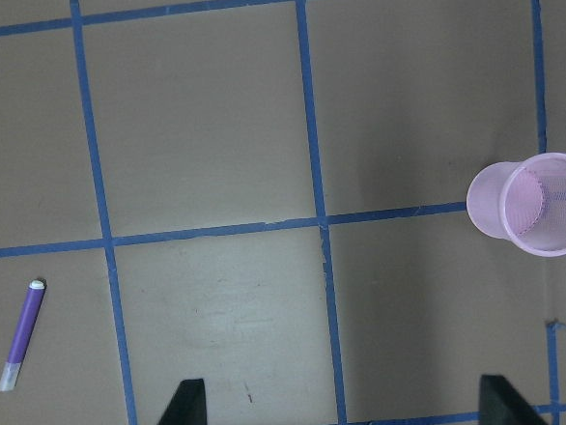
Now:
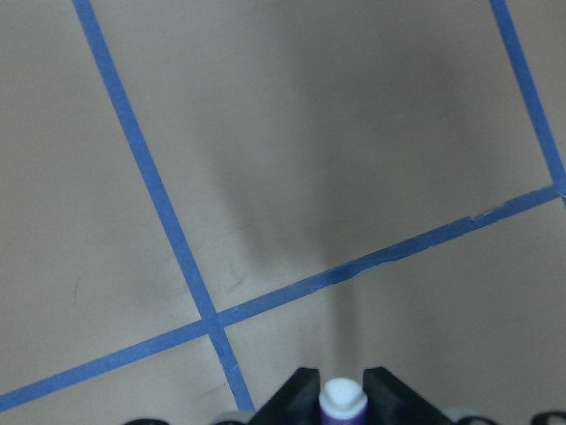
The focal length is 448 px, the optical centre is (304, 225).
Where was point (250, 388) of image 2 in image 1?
[120, 283]
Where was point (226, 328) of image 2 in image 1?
[115, 248]
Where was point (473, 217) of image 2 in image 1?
[266, 223]
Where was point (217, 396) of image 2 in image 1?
[101, 282]
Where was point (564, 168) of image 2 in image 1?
[325, 210]
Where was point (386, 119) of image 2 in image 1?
[230, 155]
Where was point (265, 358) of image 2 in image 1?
[131, 269]
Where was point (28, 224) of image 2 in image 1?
[23, 161]
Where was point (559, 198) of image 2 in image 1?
[318, 226]
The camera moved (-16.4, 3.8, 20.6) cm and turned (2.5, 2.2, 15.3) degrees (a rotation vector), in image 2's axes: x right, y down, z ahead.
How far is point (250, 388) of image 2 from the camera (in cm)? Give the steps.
Match in image 1: (120, 283)
Lens distortion: small
Without the rotation = (120, 283) rotated by (-2.5, -2.2, -15.3) degrees = (123, 354)
Disparity in x = 123 − 250 = -127 px
Pixels from centre = 123 − 304 = -181 px
Depth = (focal length × move right − pixels from centre × move ahead) ÷ disparity = (448 × (-16.4) − (-181) × 20.6) ÷ (-127) = (-7347.2 − (-3728.6)) ÷ (-127) = -3618.6 ÷ (-127) = 28.5 cm
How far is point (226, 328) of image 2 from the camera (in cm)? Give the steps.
Match in image 1: (115, 248)
Lens distortion: small
Without the rotation = (115, 248) rotated by (-2.5, -2.2, -15.3) degrees = (109, 321)
Disparity in x = 109 − 226 = -117 px
Pixels from centre = 109 − 304 = -195 px
Depth = (focal length × move right − pixels from centre × move ahead) ÷ disparity = (448 × (-16.4) − (-195) × 20.6) ÷ (-117) = (-7347.2 − (-4017)) ÷ (-117) = -3330.2 ÷ (-117) = 28.5 cm
